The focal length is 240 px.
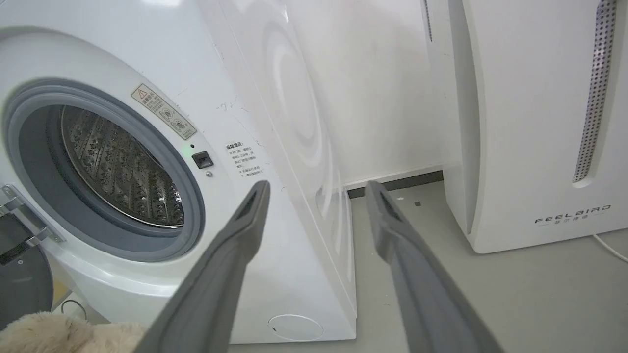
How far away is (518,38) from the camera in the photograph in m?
0.322

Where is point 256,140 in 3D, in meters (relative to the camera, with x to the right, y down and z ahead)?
(-0.065, -0.039, 0.279)

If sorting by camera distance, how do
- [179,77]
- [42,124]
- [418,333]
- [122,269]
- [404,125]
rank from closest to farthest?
[418,333]
[179,77]
[42,124]
[122,269]
[404,125]

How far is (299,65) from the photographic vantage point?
601mm

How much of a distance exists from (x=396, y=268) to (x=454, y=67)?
1.427 feet

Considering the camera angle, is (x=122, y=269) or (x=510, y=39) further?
(x=122, y=269)

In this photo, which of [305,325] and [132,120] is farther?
[305,325]

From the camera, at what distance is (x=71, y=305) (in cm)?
84.4

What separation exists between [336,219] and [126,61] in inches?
18.74

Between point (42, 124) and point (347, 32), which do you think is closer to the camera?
point (42, 124)

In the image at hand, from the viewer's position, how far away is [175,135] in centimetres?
31.1

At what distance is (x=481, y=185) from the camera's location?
0.463 m

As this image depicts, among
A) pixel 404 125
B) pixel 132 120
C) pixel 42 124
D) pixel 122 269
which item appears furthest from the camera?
pixel 404 125

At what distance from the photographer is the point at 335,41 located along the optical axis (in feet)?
2.193

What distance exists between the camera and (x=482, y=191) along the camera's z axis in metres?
0.467

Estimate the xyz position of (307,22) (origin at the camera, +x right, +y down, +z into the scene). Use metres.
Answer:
(-0.014, -0.413, 0.652)

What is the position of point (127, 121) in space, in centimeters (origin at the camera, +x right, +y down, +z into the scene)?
(-23.8, -6.7, 30.5)

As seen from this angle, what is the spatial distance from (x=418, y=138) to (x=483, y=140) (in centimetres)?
37.2

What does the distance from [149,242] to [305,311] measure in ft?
1.129

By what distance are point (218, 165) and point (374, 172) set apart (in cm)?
64.4

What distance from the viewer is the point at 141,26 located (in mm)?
229

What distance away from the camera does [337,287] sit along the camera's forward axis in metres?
0.440

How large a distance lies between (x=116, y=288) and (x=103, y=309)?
5.66 inches
